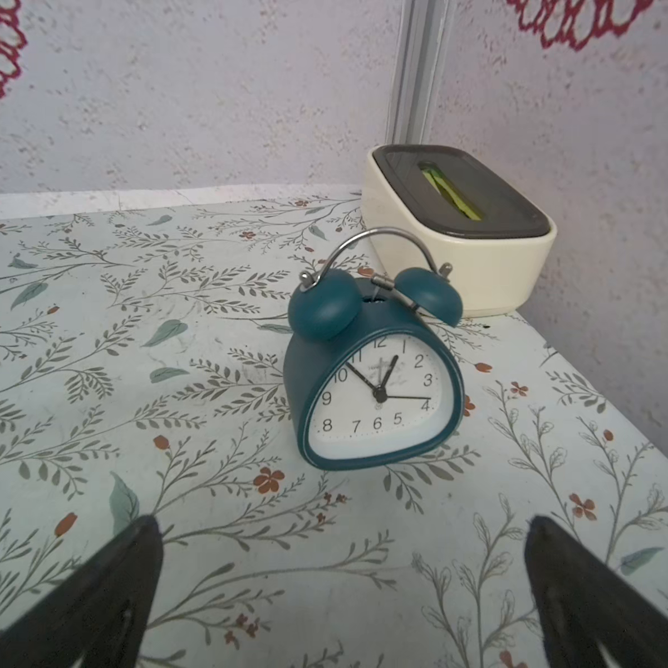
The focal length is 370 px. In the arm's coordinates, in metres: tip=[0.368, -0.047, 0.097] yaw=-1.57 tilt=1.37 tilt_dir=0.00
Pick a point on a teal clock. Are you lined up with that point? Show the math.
Teal clock: at (373, 381)
Spot straight below the gripper: (334, 651)
Error right in the image: about 0.015 m
Error up in the image: about 0.089 m
Image right, in the arm's axes = (cos(yaw), sin(yaw)) = (cos(-1.57), sin(-1.57)) = (0.001, -1.000)
Image up, in the arm's axes = (-sin(yaw), cos(yaw)) = (1.000, 0.001)
Move = error right * image right + error up * image up = 0.015 * (0.001, -1.000) + 0.089 * (1.000, 0.001) = (0.089, -0.015) m
Target = tip + move = (0.368, -0.047) + (0.089, -0.015) = (0.457, -0.062) m
Length of the move = sqrt(0.089^2 + (-0.015)^2) = 0.090 m
Lined up (within 0.02 m)? 0.090 >= 0.02, so no
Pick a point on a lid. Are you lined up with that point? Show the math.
Lid: at (458, 198)
Spot straight below the gripper: (334, 651)
Error right in the image: about 0.097 m
Error up in the image: about 0.285 m
Image right, in the arm's axes = (cos(yaw), sin(yaw)) = (cos(-1.57), sin(-1.57)) = (0.001, -1.000)
Image up, in the arm's axes = (-sin(yaw), cos(yaw)) = (1.000, 0.001)
Move = error right * image right + error up * image up = 0.097 * (0.001, -1.000) + 0.285 * (1.000, 0.001) = (0.285, -0.097) m
Target = tip + move = (0.368, -0.047) + (0.285, -0.097) = (0.653, -0.144) m
Length of the move = sqrt(0.285^2 + (-0.097)^2) = 0.301 m
Lined up (within 0.02 m)? 0.301 >= 0.02, so no
